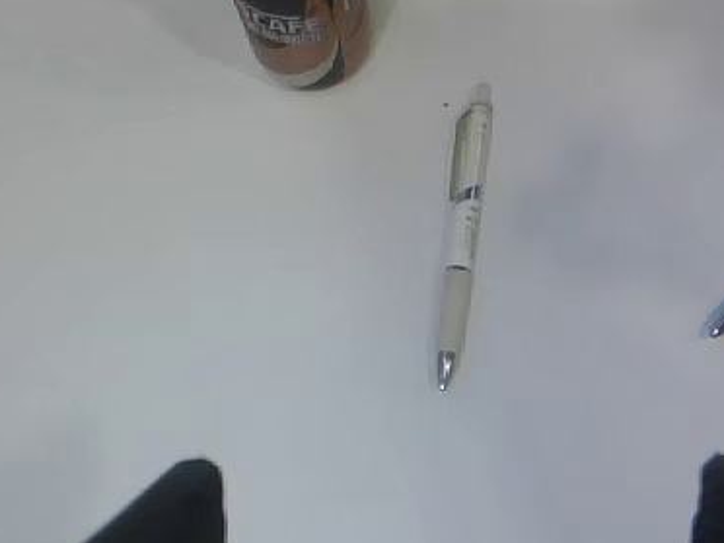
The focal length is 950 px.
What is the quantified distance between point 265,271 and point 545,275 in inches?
4.99

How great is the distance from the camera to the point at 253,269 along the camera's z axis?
43.8 centimetres

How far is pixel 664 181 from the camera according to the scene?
43.4 centimetres

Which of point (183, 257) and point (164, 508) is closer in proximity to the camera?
point (164, 508)

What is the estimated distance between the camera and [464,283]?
1.374 feet

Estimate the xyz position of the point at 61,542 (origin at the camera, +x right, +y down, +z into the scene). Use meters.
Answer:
(-0.123, 0.111, 0.408)

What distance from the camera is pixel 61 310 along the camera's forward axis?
439mm

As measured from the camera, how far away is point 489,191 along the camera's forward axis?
0.440 meters

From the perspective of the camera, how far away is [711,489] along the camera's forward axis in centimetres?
10.8

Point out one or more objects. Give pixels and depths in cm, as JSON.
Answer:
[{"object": "pen", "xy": [464, 222], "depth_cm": 42.7}]

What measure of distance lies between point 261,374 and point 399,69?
0.529ft

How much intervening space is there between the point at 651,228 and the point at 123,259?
240 millimetres

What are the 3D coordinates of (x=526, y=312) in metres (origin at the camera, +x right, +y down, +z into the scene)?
(0.073, 0.018, 0.421)

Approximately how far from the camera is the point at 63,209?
1.491 feet

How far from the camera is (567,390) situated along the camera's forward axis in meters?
0.409

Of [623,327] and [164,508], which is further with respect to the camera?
[623,327]

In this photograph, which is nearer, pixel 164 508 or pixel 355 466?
pixel 164 508

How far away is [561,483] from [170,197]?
219 millimetres
